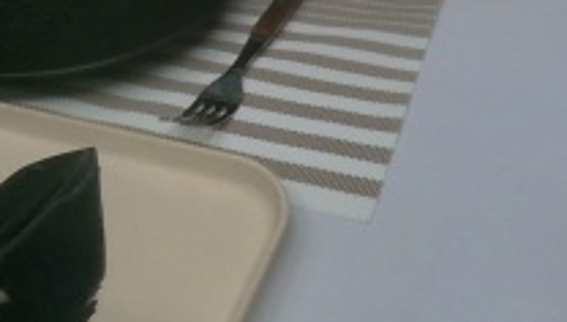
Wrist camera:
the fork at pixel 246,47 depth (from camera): 345 mm
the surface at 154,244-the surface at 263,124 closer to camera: the surface at 154,244
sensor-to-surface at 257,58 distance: 342 mm
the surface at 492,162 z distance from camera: 271 mm
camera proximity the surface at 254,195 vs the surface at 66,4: the surface at 254,195
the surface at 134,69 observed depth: 341 mm
